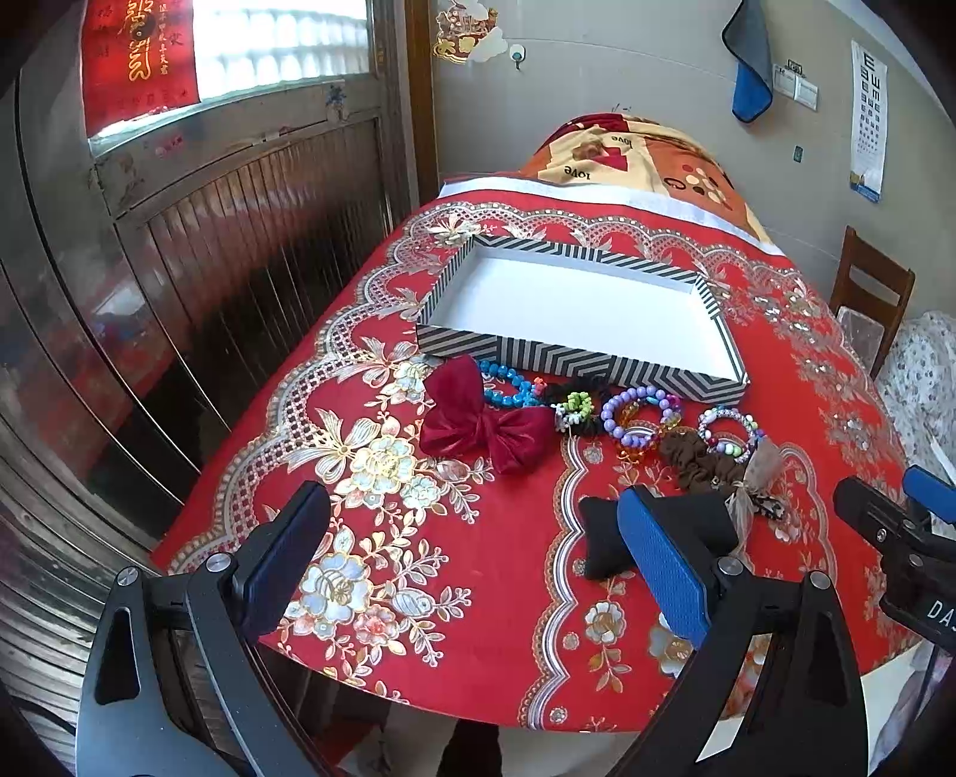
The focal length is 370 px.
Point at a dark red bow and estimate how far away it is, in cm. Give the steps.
Position in the image: (483, 427)
Opposite edges: (433, 401), (557, 436)
Apparent size = sqrt((557 - 433)**2 + (436 - 401)**2) = 129 px
True size ~ 10.1 cm
Distance from the camera = focal length * true size / apparent size = 370 * 10.1 / 129 = 29.0 cm
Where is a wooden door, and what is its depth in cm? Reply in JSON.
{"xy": [210, 252], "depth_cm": 33.5}
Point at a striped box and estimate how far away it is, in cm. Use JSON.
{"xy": [575, 361], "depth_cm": 31.7}
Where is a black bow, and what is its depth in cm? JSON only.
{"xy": [604, 543], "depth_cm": 20.8}
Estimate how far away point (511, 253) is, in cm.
48.8
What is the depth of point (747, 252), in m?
0.513
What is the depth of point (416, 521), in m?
0.246
